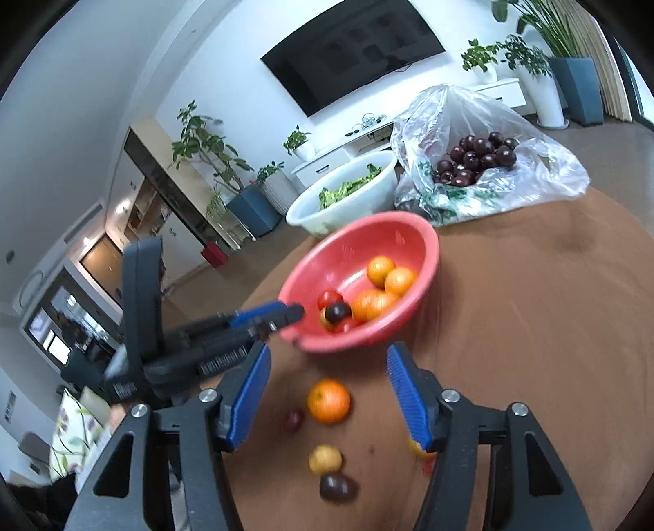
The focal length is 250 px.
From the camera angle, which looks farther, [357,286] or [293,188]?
[293,188]

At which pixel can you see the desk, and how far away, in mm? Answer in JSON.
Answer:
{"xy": [531, 327], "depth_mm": 155}

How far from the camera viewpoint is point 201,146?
7.005ft

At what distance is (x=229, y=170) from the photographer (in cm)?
225.9

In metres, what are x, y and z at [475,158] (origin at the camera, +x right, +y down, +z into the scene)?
(0.212, -0.181, 0.282)

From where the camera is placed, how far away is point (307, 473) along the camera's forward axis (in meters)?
0.18

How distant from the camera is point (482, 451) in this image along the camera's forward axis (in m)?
0.12

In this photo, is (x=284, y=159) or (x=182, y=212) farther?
(x=182, y=212)

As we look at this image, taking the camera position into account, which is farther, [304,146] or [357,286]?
[304,146]

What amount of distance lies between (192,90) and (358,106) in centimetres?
178.1

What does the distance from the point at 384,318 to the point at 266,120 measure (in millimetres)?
2477

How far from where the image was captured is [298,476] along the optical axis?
0.592 feet

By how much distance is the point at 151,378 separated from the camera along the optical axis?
0.381 ft

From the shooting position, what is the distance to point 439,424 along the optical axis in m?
0.06

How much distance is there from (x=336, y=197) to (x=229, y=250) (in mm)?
3003

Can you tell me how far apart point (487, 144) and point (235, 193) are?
104.14 inches

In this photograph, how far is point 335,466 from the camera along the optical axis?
0.530ft

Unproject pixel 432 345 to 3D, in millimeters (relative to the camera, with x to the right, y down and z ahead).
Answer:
(94, 56, 209)
